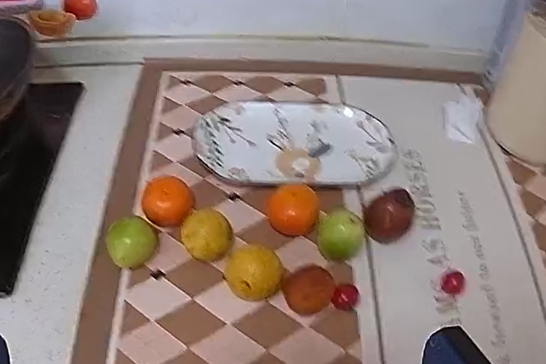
If the picture were rotated 90 degrees to the right, would the yellow fruit near (253, 271) sit above or below the green apple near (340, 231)?
A: below
B: above
B
The arm sets a ruler down so it separates the yellow fruit near (253, 271) from the green apple. Which side of the ruler is the yellow fruit near (253, 271) on in the image, left or right?
A: left
B: right
A
